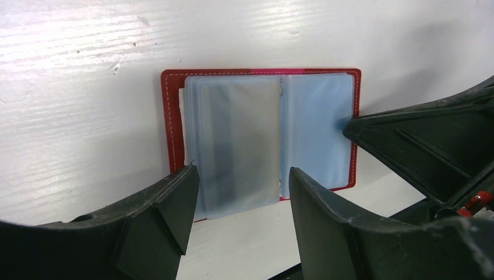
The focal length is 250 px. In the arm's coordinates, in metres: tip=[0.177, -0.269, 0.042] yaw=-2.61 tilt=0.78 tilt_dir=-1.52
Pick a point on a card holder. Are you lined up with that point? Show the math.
Card holder: pixel (264, 121)
Where the gripper would land if it went straight down: (230, 161)
Gap right in the picture ≈ 0.025 m
Gap up in the picture ≈ 0.026 m
Picture right, in the arm's axes = (cos(yaw), sin(yaw)) = (cos(-2.61), sin(-2.61)) = (-0.862, -0.507)
Picture up, in the arm's axes = (-sin(yaw), cos(yaw)) = (0.507, -0.862)
Move = gap right * picture right + gap up * picture up = 0.025 * (-0.862, -0.507) + 0.026 * (0.507, -0.862) = (-0.008, -0.035) m
Target = tip + move = (0.177, -0.269) + (-0.008, -0.035) = (0.169, -0.304) m
Distance to move = sqrt((-0.008)^2 + (-0.035)^2) = 0.036 m
Lined up (within 0.02 m)? 0.036 >= 0.02, so no
